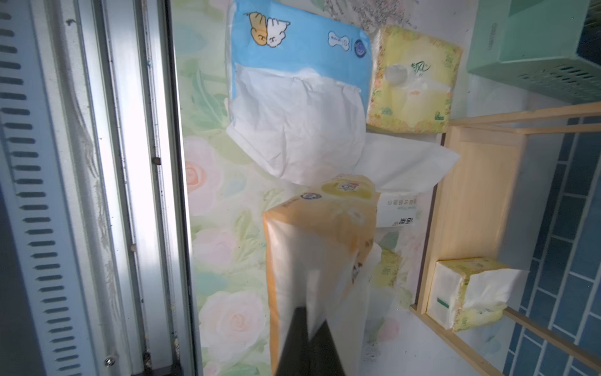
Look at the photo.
How far back from the lens is the spot at pixel column 97, row 160, in centimeters? Return JSON.
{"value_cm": 20.1}
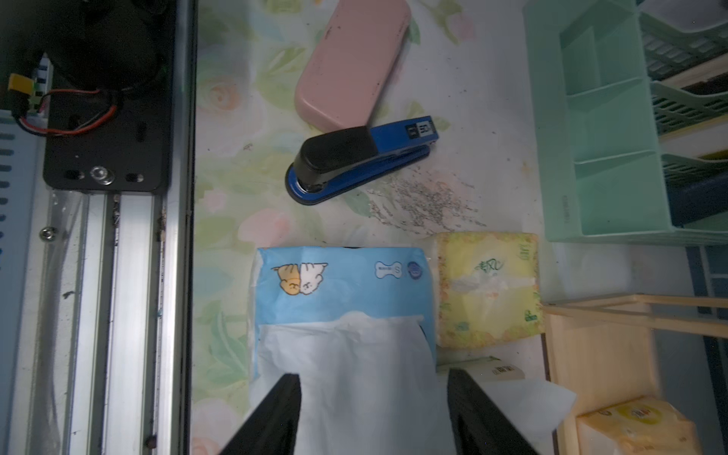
How far back from the lens is the spot at pixel column 469, row 322, in centimeters? Return JSON.
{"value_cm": 23.3}
